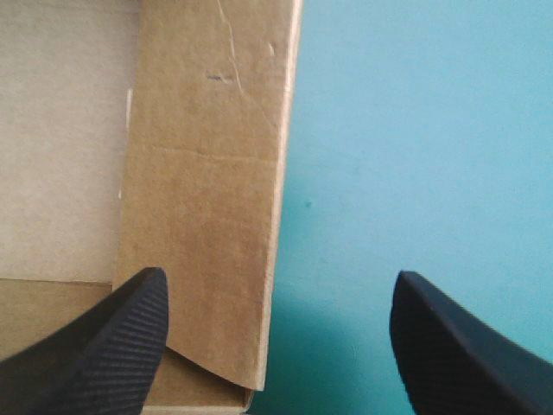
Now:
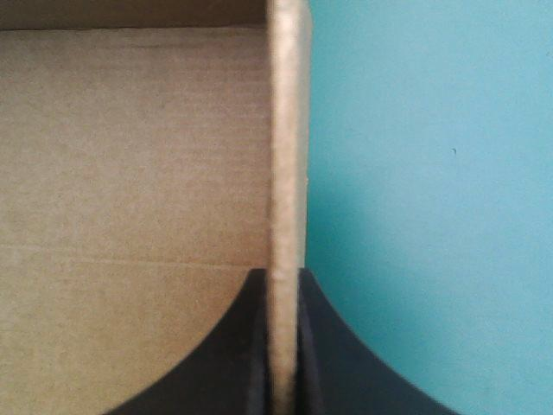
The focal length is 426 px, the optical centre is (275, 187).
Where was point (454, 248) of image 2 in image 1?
[334, 37]
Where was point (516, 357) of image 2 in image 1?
[378, 143]
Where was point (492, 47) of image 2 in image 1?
out of view
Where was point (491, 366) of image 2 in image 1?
[356, 151]
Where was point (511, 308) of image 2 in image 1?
[380, 97]
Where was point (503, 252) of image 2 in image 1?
[379, 43]
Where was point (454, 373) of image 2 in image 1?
[323, 160]
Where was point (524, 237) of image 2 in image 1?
[401, 28]
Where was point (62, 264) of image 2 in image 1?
out of view
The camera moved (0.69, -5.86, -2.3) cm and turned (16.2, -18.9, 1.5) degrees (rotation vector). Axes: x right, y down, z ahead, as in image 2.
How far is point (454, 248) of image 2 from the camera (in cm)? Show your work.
Same point in image 1: (334, 37)
Lens distortion: small
Corrected for the turn = (334, 37) rotated by (-16.2, 18.9, -1.5) degrees = (479, 152)
Parallax in y = 152 - 248 = -96 px
Pixels from centre = 152 - 187 = -35 px
Depth = (focal length * move down - pixels from centre * move ahead) / parallax = (426 * (-5.86) - (-35) * (-2.3)) / (-96) = (-2496.36 - 80.5) / (-96) = -2576.86 / (-96) = 26.8 cm
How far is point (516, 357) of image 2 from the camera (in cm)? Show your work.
Same point in image 1: (378, 143)
Lens distortion: small
Corrected for the turn = (378, 143) rotated by (-16.2, 18.9, -1.5) degrees = (550, 263)
Parallax in y = 263 - 357 = -94 px
Pixels from centre = 263 - 187 = 76 px
Depth = (focal length * move down - pixels from centre * move ahead) / parallax = (426 * (-5.86) - 76 * (-2.3)) / (-94) = (-2496.36 - (-174.8)) / (-94) = -2321.56 / (-94) = 24.7 cm
